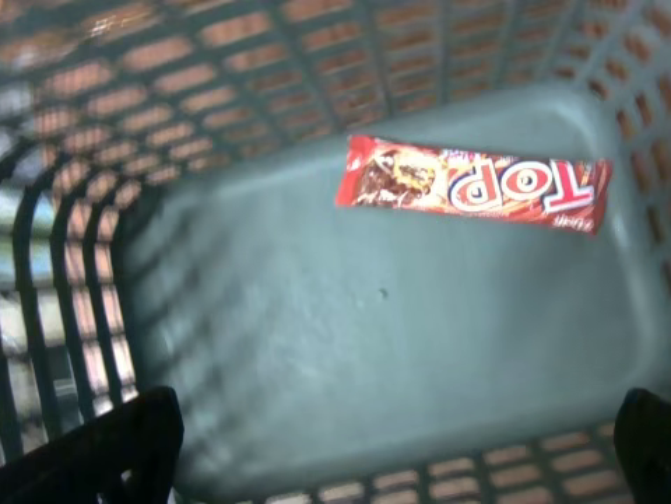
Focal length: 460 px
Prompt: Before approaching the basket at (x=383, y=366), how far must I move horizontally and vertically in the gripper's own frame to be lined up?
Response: Left 0.3 inches / down 5.4 inches

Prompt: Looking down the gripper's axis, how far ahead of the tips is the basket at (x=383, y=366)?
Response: About 7.0 inches

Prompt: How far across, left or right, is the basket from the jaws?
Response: Left 0.3 inches

